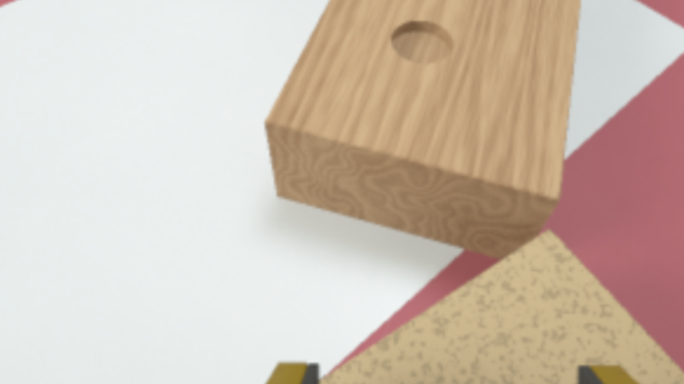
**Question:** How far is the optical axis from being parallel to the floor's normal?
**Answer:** 32 degrees

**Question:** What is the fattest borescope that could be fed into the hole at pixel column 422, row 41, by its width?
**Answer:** 2.0 cm

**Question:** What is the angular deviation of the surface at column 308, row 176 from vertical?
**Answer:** 0 degrees

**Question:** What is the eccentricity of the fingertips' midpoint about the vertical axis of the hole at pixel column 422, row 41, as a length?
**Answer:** 10.7 cm

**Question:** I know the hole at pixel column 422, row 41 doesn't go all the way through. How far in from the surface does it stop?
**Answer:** 0.5 cm

